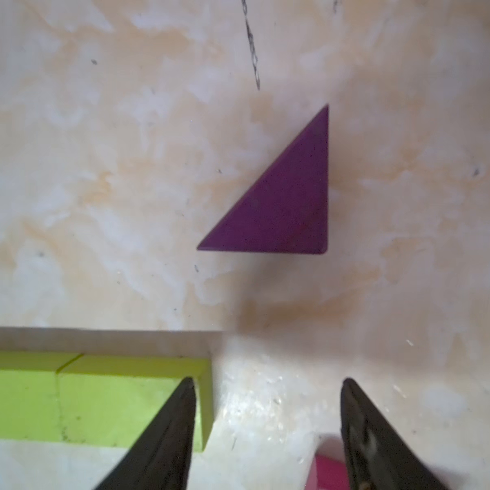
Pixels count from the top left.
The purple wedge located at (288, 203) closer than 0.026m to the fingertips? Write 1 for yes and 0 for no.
0
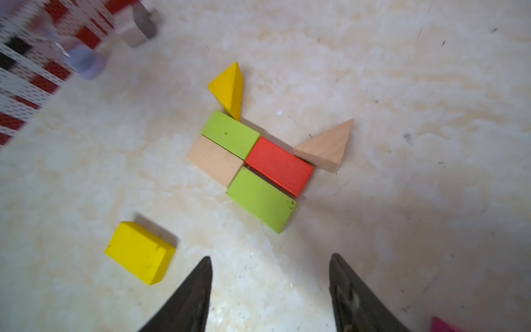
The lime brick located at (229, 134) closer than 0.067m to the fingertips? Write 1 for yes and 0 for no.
0
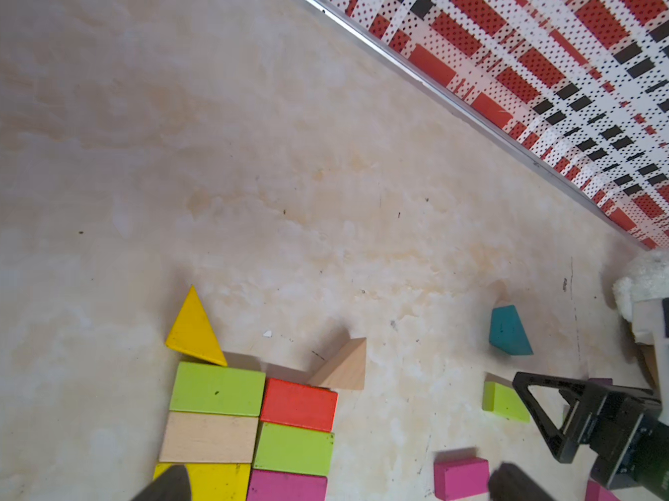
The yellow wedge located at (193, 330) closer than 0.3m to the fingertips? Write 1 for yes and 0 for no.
1
